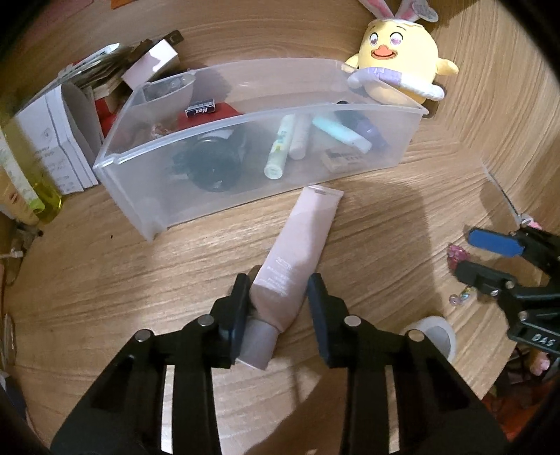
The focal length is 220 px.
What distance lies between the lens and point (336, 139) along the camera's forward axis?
0.141 meters

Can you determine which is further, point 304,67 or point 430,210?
point 304,67

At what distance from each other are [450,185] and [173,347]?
29.2 centimetres

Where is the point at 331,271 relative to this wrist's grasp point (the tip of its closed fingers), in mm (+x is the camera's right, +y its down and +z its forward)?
(35, -5, 5)

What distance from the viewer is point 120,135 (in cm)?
10.6

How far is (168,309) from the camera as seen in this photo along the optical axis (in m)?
0.117

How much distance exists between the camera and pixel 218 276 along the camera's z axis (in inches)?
5.18

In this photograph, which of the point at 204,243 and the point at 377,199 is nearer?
the point at 204,243

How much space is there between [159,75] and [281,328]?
0.306m

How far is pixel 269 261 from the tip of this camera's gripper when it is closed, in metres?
0.014

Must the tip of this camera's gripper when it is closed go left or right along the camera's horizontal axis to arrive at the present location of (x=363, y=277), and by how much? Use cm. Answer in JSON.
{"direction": "right", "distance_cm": 5.7}

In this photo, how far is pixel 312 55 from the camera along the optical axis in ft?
0.968

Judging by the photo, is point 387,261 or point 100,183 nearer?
point 387,261

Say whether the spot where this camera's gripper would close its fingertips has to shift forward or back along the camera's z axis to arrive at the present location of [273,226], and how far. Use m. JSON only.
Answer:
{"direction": "forward", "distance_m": 0.024}

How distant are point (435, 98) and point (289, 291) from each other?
34.1 centimetres

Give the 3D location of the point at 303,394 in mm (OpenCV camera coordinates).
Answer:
(14, 93, 91)

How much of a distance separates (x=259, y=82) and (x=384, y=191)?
19.2 cm

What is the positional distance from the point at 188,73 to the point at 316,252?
228 millimetres

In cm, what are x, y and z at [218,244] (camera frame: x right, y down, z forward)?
(-4.2, 1.3, 14.6)

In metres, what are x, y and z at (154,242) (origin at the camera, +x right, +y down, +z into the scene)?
(-0.095, 0.013, 0.144)

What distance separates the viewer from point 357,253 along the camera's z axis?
143 millimetres

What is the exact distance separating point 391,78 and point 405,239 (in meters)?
0.241

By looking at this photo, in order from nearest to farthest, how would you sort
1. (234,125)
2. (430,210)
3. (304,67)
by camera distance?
(234,125)
(430,210)
(304,67)

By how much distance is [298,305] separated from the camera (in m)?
0.119

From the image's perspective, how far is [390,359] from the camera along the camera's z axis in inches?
2.38

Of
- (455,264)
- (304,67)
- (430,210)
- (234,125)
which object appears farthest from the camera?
(304,67)

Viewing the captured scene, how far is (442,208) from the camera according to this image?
170mm
